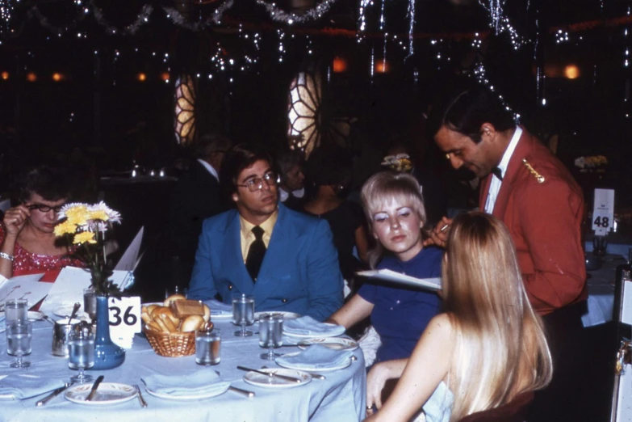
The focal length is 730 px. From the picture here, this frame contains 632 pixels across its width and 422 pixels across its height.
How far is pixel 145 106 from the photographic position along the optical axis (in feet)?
54.9

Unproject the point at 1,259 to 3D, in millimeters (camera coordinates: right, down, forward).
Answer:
(-1385, 211, 3223)

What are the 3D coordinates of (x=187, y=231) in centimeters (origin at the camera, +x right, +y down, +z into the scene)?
(-98, 16, 558)

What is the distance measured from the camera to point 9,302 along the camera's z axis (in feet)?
7.96

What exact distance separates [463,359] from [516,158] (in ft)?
3.77

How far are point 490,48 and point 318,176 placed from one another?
6149 mm

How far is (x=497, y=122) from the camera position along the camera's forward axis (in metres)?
2.84

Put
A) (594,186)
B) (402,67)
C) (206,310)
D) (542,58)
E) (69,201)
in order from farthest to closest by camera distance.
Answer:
(402,67) > (542,58) > (594,186) > (69,201) > (206,310)

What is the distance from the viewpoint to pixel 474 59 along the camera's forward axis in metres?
11.2

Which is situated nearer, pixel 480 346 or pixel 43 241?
pixel 480 346

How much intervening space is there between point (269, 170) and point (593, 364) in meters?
2.49

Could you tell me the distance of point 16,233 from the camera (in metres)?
3.26

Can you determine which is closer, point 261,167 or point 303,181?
point 261,167

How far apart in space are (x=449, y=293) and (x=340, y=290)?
148 cm

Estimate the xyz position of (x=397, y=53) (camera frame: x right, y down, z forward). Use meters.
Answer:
(1.41, -2.72, 12.70)

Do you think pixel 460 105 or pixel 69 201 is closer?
pixel 460 105

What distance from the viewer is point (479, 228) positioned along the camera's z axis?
198cm

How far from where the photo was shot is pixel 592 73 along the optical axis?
40.7ft

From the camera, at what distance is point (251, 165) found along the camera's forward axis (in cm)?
349

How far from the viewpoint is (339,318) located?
306cm

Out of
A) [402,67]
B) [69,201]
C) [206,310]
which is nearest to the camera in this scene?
[206,310]

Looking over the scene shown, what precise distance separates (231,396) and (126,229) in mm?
7555

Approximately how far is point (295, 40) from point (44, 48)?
6.99m
